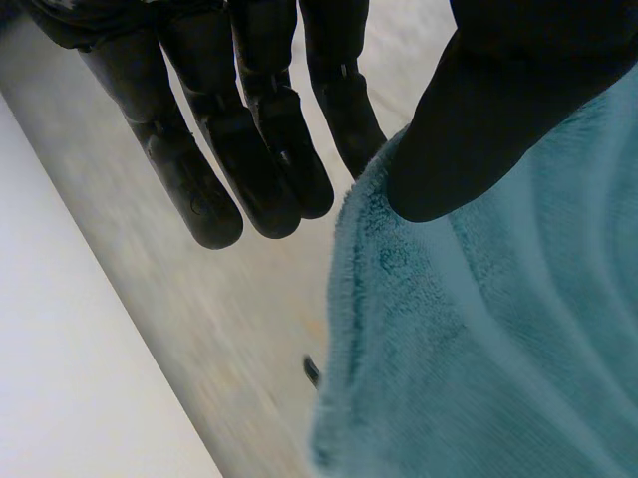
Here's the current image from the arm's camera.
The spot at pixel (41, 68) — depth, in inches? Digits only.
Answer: 29.3
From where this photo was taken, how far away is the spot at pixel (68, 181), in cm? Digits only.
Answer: 68.6
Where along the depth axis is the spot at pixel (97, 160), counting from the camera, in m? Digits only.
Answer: 0.685
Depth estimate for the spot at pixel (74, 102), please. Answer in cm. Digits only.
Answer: 71.5
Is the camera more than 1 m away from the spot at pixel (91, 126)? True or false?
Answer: false
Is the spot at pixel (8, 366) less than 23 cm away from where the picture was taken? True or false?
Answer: false
